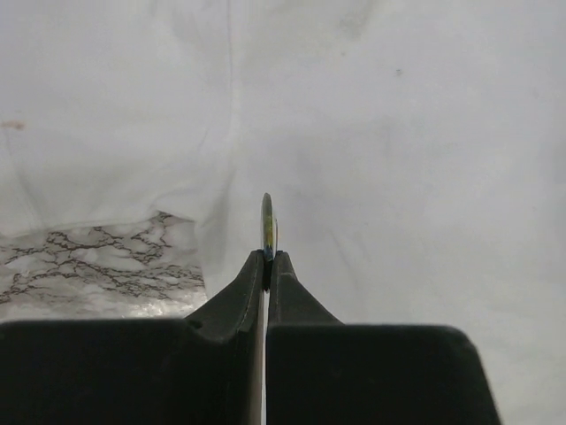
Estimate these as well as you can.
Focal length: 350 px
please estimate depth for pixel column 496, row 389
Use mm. 246
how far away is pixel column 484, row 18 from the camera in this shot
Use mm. 205
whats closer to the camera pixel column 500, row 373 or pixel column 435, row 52 pixel column 435, row 52
